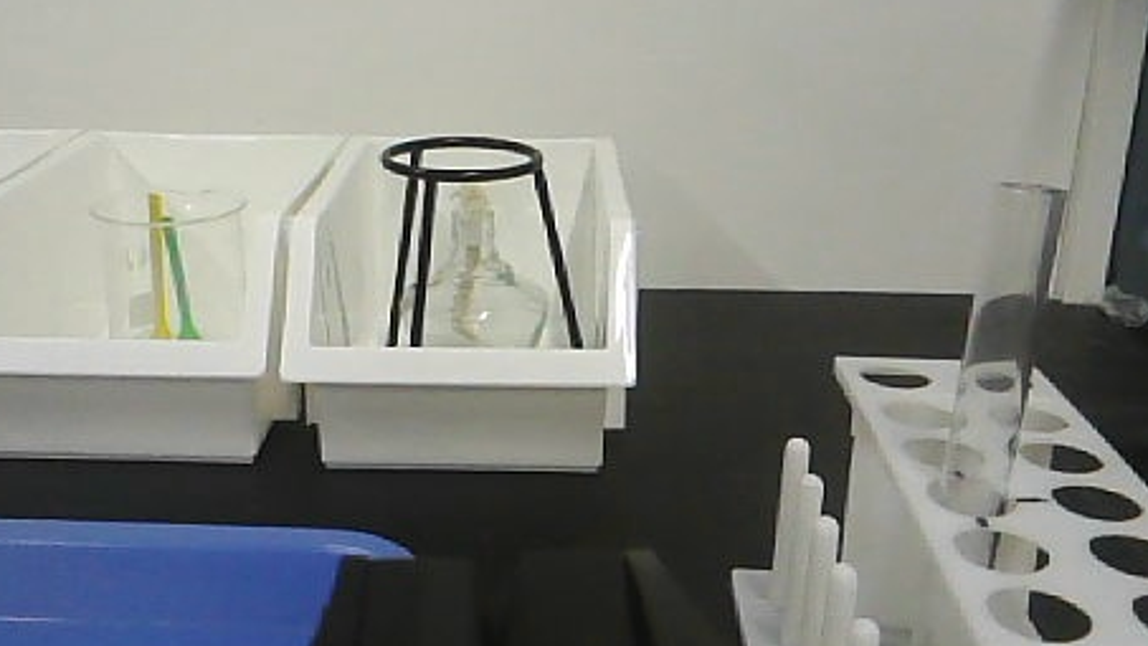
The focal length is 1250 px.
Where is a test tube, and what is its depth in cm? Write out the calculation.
Pixel: (1027, 219)
Endpoints: (969, 512), (1029, 183)
Size in the image = sqrt((1029 - 969)^2 + (512 - 183)^2) = 334 px
Physical size: about 9.1 cm
Depth = focal length * physical size / size in the image = 1250 * 9.1 / 334 = 34.1 cm
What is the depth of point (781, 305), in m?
0.80
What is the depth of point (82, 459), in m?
0.59
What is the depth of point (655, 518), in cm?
53.4
